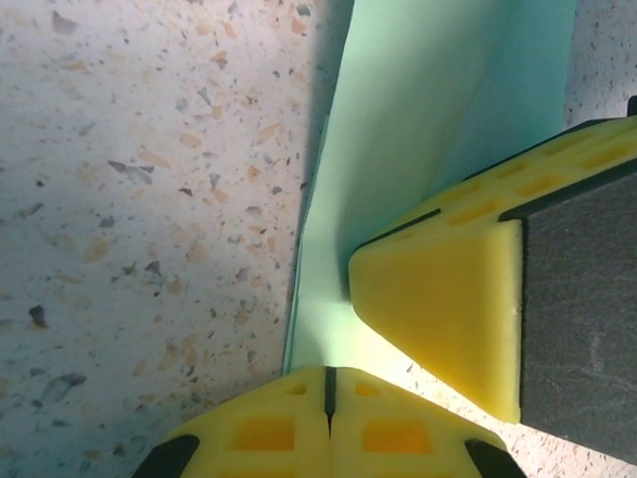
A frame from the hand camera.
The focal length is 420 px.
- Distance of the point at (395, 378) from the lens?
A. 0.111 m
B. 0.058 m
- A
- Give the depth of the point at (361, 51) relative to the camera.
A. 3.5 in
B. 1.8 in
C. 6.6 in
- A
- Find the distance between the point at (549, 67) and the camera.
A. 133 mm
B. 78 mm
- A
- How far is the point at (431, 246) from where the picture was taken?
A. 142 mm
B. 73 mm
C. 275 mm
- B
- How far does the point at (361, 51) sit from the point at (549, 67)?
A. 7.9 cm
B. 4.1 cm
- A
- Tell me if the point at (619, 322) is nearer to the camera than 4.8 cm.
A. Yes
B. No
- B
